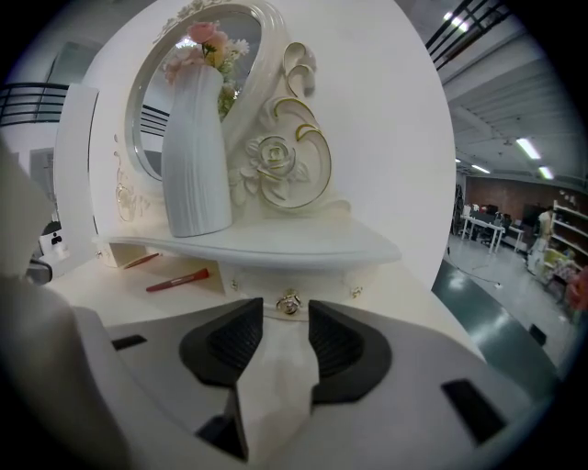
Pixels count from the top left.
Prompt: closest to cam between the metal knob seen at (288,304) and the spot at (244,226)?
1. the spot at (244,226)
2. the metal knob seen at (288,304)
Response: 2. the metal knob seen at (288,304)

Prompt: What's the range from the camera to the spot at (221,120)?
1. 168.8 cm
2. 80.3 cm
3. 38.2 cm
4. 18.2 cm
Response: 4. 18.2 cm

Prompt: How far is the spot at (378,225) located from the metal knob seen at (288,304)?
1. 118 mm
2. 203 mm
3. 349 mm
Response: 2. 203 mm

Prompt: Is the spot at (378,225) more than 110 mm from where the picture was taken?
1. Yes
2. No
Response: 1. Yes

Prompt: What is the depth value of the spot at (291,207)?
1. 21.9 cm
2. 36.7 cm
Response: 1. 21.9 cm

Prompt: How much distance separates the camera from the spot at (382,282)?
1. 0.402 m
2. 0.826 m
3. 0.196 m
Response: 3. 0.196 m

